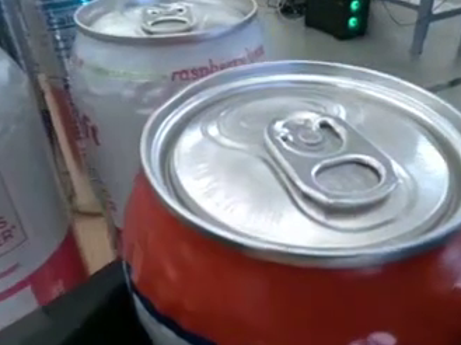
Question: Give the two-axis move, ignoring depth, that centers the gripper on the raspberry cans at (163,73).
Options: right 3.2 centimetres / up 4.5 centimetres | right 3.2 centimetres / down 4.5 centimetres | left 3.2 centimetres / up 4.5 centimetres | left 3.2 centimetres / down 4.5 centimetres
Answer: left 3.2 centimetres / up 4.5 centimetres

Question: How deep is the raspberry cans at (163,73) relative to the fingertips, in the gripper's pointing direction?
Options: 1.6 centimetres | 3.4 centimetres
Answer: 3.4 centimetres

